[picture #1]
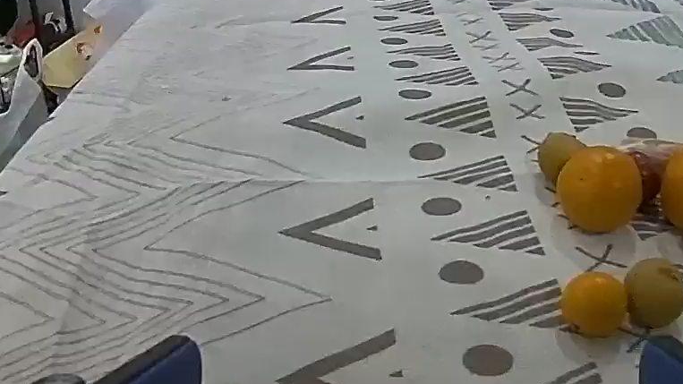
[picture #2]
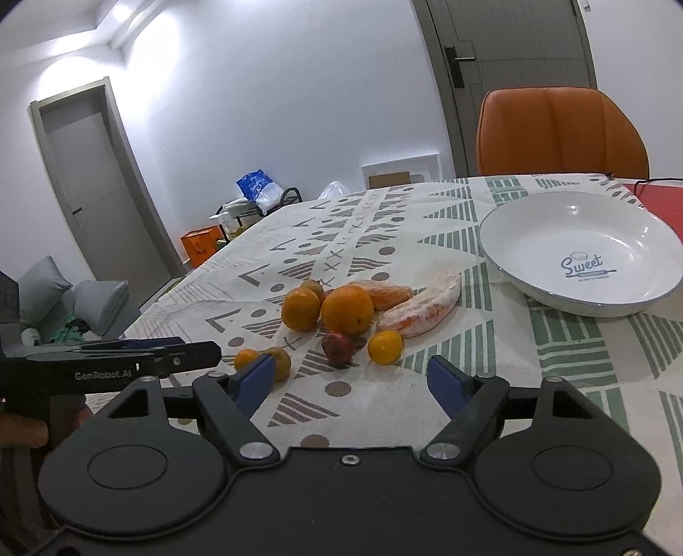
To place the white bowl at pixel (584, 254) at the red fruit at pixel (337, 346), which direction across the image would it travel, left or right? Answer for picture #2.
left
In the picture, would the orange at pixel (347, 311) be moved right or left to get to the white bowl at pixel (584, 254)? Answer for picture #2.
right
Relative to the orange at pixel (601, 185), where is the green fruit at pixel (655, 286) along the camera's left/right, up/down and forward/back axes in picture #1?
0.012 metres to the right, 0.039 metres down, 0.042 metres back
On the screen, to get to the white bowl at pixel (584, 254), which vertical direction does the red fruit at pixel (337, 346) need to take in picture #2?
up
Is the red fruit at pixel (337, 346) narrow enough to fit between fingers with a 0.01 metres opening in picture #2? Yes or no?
no
